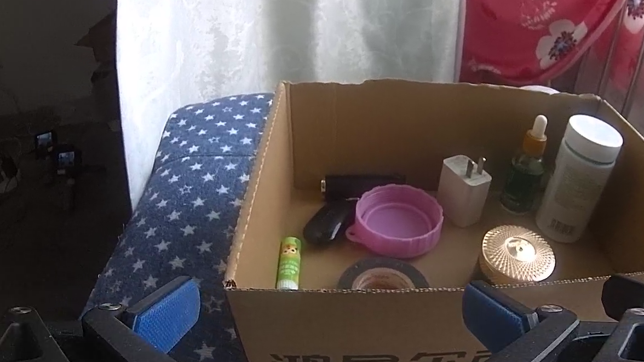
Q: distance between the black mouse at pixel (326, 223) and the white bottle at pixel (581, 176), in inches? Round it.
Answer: Straight line: 9 in.
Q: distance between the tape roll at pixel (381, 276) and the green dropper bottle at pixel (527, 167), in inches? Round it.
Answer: Straight line: 7 in.
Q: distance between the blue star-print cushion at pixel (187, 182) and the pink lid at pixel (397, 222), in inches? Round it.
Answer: Straight line: 8 in.
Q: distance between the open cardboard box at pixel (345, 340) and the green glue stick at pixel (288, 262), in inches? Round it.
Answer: Straight line: 5 in.
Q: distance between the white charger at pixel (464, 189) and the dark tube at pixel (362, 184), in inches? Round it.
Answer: Straight line: 4 in.
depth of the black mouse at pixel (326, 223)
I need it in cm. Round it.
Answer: Its depth is about 34 cm.
